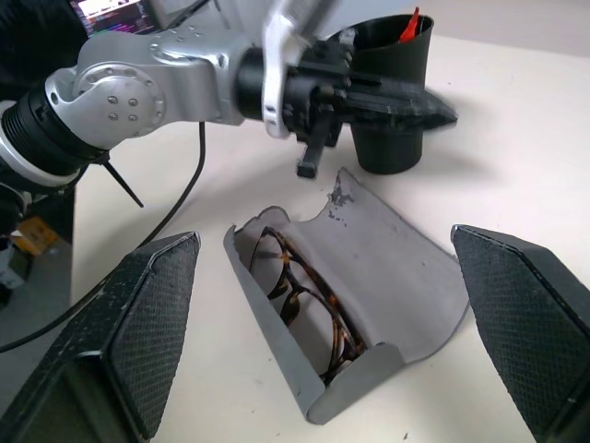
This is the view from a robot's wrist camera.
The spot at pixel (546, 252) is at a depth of 3 inches.
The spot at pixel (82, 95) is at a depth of 9 inches.
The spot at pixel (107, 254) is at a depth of 14 inches.
